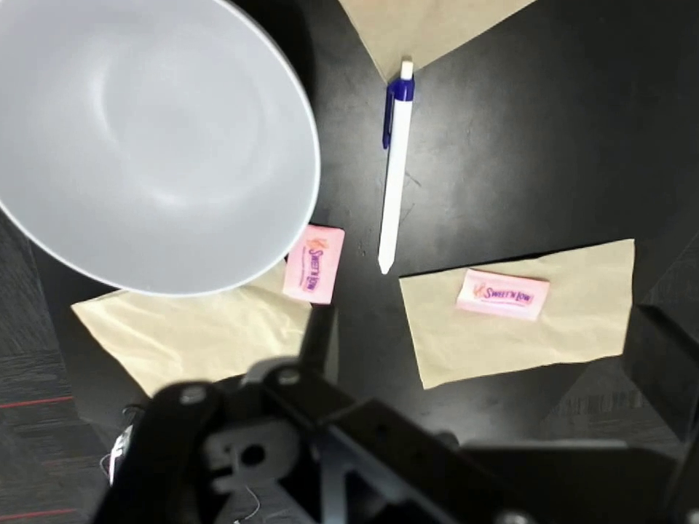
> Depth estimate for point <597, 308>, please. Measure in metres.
0.392
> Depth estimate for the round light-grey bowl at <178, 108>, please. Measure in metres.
0.315
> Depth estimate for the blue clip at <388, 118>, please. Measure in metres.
0.314
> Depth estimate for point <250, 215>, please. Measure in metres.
0.325
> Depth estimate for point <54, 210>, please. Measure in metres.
0.300
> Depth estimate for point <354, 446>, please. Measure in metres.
0.087
